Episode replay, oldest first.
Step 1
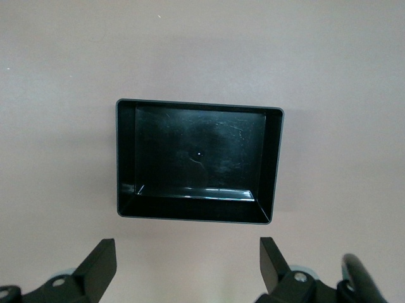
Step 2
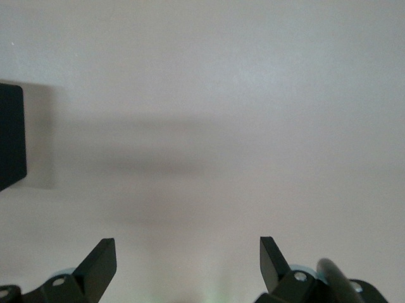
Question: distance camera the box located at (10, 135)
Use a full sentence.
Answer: The box located at (10, 135) appears at a camera distance of 530 mm.

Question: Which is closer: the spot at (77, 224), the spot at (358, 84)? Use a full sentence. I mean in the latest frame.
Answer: Comparing the spot at (77, 224) and the spot at (358, 84), the smaller distance from the camera belongs to the spot at (358, 84).

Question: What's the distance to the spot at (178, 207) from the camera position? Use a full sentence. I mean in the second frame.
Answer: From the look of it, the spot at (178, 207) is 601 mm from the camera.

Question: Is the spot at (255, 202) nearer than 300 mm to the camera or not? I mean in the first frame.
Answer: nope

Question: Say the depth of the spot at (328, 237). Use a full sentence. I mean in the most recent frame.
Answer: The camera depth at the spot at (328, 237) is 601 mm.

